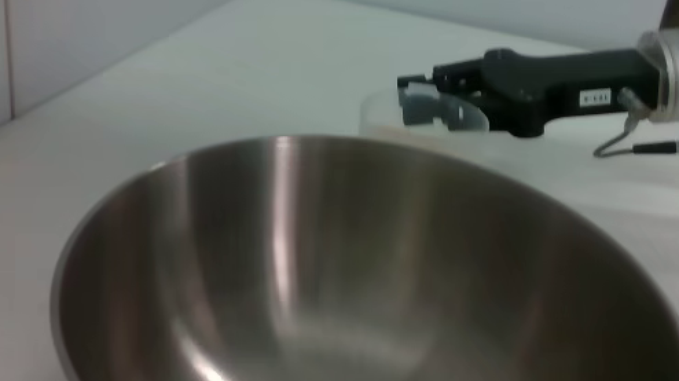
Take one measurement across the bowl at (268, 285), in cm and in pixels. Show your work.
True span ≈ 22.4 cm
Edges: (54, 284), (654, 284)
Span in the image = 654 - 54 = 600 px
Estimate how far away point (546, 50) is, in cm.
79.4
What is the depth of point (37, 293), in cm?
42.1
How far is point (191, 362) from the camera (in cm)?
36.8
